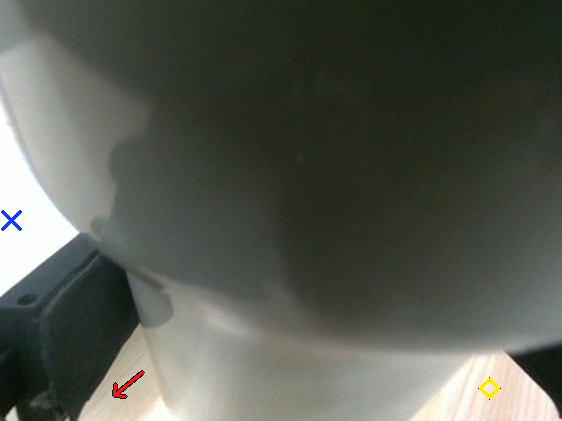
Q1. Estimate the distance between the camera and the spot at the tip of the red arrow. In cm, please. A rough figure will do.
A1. roughly 16 cm

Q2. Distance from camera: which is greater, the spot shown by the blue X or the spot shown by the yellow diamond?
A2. the spot shown by the blue X

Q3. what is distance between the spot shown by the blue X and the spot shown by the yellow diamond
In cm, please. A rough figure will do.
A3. roughly 28 cm

